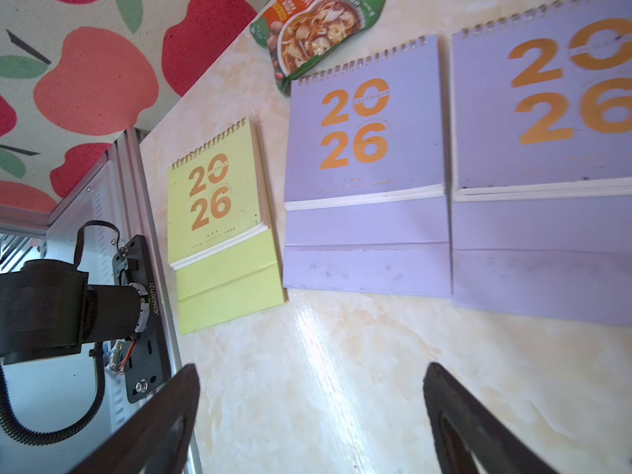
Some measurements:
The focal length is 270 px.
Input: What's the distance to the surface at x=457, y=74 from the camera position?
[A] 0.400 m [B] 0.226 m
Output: [B]
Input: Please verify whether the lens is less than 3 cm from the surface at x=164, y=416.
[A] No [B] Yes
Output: [A]
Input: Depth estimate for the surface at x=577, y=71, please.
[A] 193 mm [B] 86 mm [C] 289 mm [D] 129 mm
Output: [A]
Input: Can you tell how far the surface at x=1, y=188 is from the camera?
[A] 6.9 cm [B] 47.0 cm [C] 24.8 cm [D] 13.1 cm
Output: [B]
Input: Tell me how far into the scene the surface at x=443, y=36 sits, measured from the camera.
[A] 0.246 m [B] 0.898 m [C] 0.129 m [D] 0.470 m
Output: [A]
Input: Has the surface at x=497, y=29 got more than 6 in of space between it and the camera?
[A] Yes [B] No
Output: [A]
